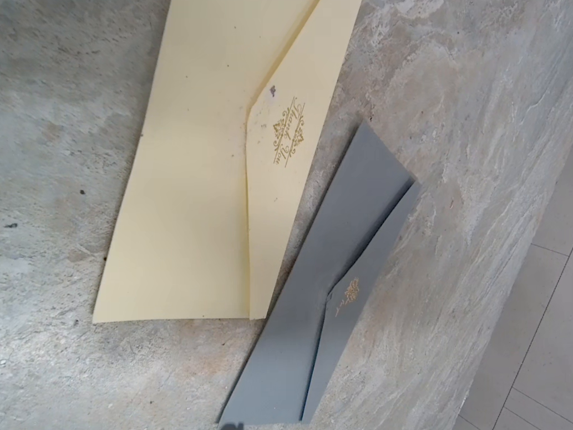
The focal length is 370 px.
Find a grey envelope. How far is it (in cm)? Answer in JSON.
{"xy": [368, 203], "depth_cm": 28.7}
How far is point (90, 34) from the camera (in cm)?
14.2
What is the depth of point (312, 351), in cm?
29.9
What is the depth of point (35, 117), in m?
0.139
